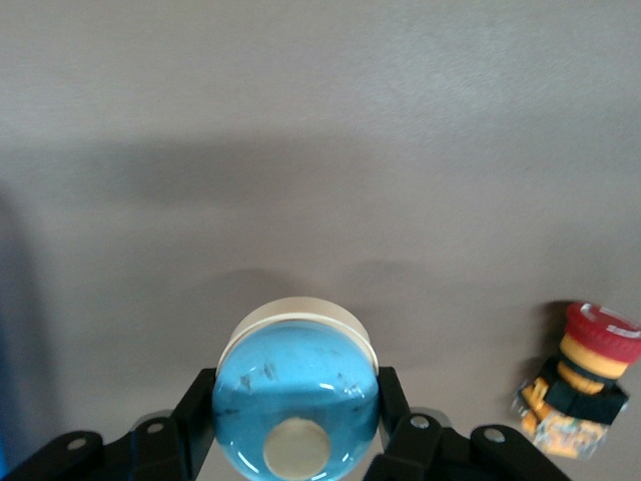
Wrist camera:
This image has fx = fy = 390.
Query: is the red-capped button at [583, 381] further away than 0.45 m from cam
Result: no
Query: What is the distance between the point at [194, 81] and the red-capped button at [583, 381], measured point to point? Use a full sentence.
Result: The real-world distance between the point at [194, 81] and the red-capped button at [583, 381] is approximately 0.238 m.
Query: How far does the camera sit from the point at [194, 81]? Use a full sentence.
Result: Measured from the camera, the point at [194, 81] is 0.176 m away.
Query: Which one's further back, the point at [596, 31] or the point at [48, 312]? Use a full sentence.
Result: Measured from the camera, the farther of the point at [596, 31] and the point at [48, 312] is the point at [48, 312].
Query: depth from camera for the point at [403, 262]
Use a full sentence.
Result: The distance from the camera to the point at [403, 262] is 0.201 m.
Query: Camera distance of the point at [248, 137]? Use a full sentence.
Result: The camera sees the point at [248, 137] at a depth of 0.183 m.
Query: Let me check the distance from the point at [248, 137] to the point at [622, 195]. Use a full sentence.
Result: The straight-line distance between the point at [248, 137] and the point at [622, 195] is 0.188 m.
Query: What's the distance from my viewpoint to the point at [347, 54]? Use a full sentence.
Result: The point at [347, 54] appears at a camera distance of 0.174 m.
